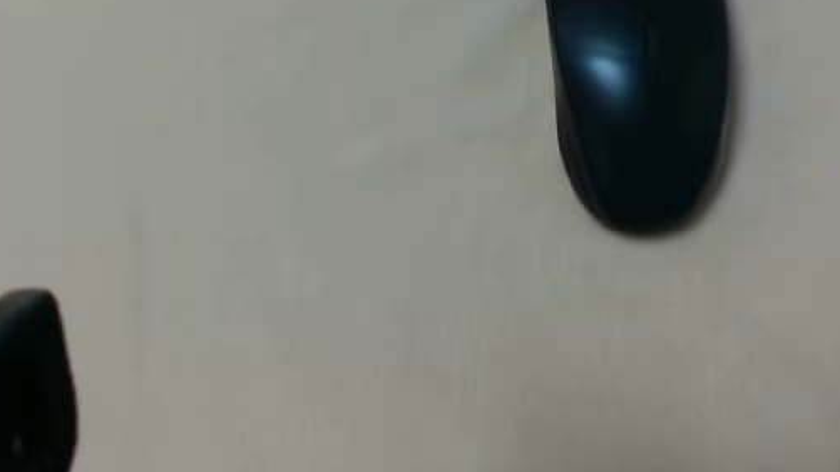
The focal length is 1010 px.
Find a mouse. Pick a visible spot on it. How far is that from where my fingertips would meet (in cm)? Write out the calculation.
Where the fingertips would meet: at (474, 350), depth: about 12.4 cm
Mouse: at (638, 62), depth: about 32.4 cm
Forward = object depth - fingertip depth = 32.4 - 12.4 = 20.0 cm
Right of the fingertips: about 5.8 cm
Down from the fingertips: about -4.3 cm
Total distance = sqrt(forward^2 + right^2 + down^2) = sqrt(20.0^2 + 5.8^2 + (-4.3)^2) = 21.3 cm
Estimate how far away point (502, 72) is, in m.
0.354
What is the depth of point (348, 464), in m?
0.339
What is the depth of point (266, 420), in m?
0.341
